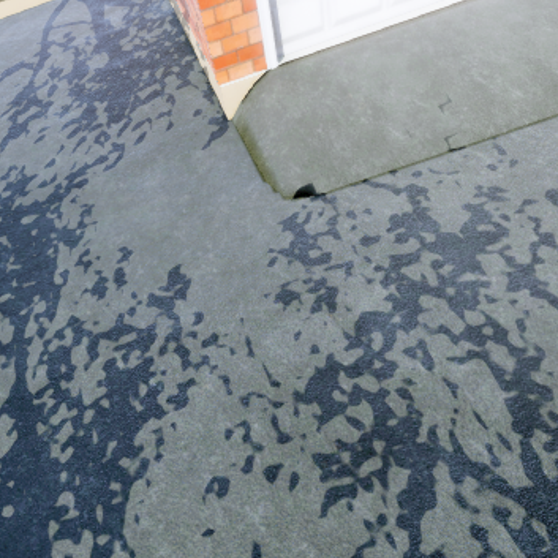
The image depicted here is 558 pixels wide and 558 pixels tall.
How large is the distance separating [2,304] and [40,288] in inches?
11.5

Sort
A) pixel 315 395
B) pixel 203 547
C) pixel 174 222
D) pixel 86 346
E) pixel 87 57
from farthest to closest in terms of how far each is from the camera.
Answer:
pixel 87 57, pixel 174 222, pixel 86 346, pixel 315 395, pixel 203 547

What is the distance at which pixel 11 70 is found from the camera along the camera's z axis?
589cm

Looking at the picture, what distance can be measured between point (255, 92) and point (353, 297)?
211 centimetres

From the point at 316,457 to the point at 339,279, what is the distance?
1.07 m

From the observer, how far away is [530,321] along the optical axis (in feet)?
9.30

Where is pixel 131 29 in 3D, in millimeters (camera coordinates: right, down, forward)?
(-1881, -3193, 6025)

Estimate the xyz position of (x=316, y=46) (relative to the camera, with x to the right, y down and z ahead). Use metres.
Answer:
(0.29, -1.97, 4.25)

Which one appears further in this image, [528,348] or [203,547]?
[528,348]

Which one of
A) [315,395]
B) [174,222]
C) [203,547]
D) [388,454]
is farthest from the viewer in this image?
[174,222]

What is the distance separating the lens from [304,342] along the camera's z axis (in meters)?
2.90

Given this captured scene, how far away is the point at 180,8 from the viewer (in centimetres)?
517

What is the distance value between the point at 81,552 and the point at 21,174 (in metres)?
3.37

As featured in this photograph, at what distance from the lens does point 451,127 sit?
3.79 meters

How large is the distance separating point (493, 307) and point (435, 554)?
1.27 metres

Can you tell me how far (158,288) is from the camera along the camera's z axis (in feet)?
10.7

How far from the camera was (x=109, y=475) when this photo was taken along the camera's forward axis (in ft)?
8.33

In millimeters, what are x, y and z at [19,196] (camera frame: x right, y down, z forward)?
(-2312, -732, 4138)

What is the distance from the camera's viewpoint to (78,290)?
132 inches

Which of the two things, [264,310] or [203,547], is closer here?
[203,547]

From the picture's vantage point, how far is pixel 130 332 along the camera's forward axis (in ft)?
10.1

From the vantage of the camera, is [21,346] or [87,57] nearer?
[21,346]

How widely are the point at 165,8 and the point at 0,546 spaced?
622 centimetres
